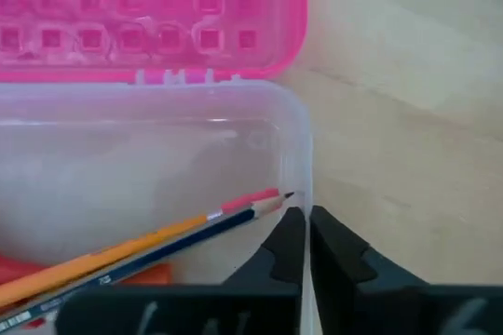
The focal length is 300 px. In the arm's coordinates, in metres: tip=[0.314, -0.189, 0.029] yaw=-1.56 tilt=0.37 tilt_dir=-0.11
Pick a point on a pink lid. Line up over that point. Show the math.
Pink lid: at (70, 41)
Spot straight below the gripper: (296, 206)
Offset right in the picture ≈ -0.098 m
Offset up in the picture ≈ 0.073 m
Picture right, in the arm's axes = (cos(yaw), sin(yaw)) = (cos(-1.56), sin(-1.56)) = (0.011, -1.000)
Picture up, in the arm's axes = (-sin(yaw), cos(yaw)) = (1.000, 0.011)
Move = offset right * picture right + offset up * picture up = -0.098 * (0.011, -1.000) + 0.073 * (1.000, 0.011) = (0.072, 0.099) m
New position = tip + move = (0.314, -0.189) + (0.072, 0.099) = (0.386, -0.090) m
Length of the move = sqrt(0.072^2 + 0.099^2) = 0.122 m
Already lined up (within 0.02 m)? 0.122 >= 0.02, so no
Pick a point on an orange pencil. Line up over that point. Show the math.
Orange pencil: at (53, 277)
Spot straight below the gripper: (296, 206)
Offset right in the picture ≈ -0.086 m
Offset up in the picture ≈ -0.019 m
Picture right, in the arm's axes = (cos(yaw), sin(yaw)) = (cos(-1.56), sin(-1.56)) = (0.011, -1.000)
Picture up, in the arm's axes = (-sin(yaw), cos(yaw)) = (1.000, 0.011)
Move = offset right * picture right + offset up * picture up = -0.086 * (0.011, -1.000) + (-0.019) * (1.000, 0.011) = (-0.020, 0.086) m
New position = tip + move = (0.314, -0.189) + (-0.020, 0.086) = (0.294, -0.103) m
Length of the move = sqrt((-0.020)^2 + 0.086^2) = 0.088 m
Already lined up (within 0.02 m)? 0.088 >= 0.02, so no
